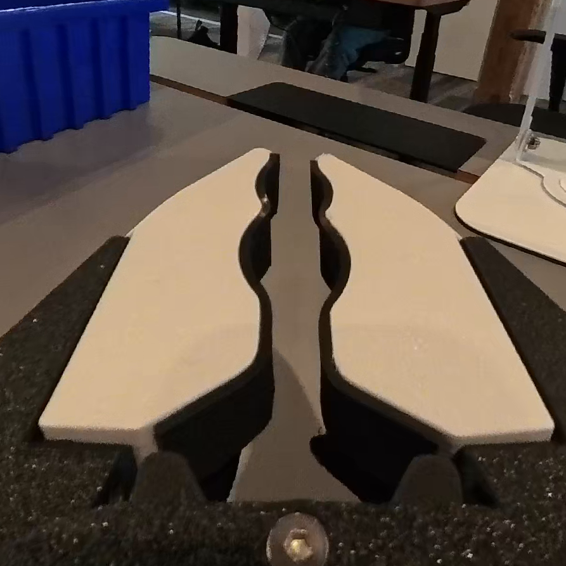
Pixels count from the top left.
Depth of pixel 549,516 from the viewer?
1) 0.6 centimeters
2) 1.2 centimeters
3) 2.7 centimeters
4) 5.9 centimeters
4)
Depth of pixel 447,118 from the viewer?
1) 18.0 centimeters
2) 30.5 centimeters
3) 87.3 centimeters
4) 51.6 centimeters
4)
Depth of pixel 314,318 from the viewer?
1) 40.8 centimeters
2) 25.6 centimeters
2)
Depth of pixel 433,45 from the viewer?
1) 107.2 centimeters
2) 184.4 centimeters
2)
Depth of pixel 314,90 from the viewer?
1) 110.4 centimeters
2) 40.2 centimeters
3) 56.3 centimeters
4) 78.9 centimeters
3)
